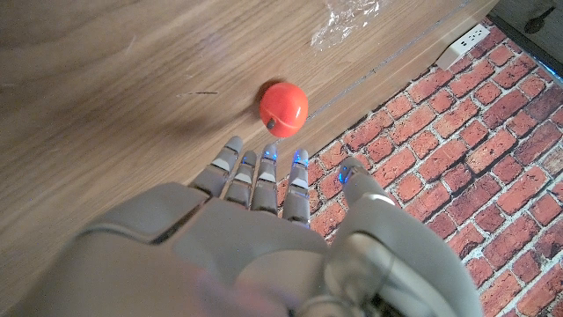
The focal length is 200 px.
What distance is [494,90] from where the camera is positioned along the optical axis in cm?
67.6

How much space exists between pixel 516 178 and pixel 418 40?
1.771 ft

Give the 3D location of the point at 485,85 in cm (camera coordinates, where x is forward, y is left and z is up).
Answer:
(68.1, -69.7, 25.6)

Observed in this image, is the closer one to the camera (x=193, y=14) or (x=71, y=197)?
(x=193, y=14)

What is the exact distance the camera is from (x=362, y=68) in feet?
1.160

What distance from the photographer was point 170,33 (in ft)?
0.412

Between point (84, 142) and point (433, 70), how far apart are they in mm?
925

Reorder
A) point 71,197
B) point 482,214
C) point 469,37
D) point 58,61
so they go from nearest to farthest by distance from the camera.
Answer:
point 58,61
point 71,197
point 482,214
point 469,37

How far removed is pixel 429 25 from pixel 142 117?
52.1 cm

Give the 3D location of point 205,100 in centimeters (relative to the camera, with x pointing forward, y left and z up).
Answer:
(18.6, 7.6, 5.7)

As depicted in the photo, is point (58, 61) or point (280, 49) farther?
point (280, 49)

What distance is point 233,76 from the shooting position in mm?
184

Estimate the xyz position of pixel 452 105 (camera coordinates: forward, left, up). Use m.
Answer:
(0.666, -0.570, 0.189)

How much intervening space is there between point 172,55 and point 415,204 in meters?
0.676

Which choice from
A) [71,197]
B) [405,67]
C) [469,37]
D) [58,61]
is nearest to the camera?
[58,61]

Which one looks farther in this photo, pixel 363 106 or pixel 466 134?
pixel 466 134

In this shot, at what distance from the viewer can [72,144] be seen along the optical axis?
0.466 ft

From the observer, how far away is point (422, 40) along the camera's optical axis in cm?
43.7

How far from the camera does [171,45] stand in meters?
0.131

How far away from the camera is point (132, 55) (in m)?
0.122

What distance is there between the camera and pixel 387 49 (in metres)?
0.357

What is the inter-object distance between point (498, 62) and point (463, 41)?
0.698ft

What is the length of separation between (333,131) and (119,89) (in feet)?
1.657
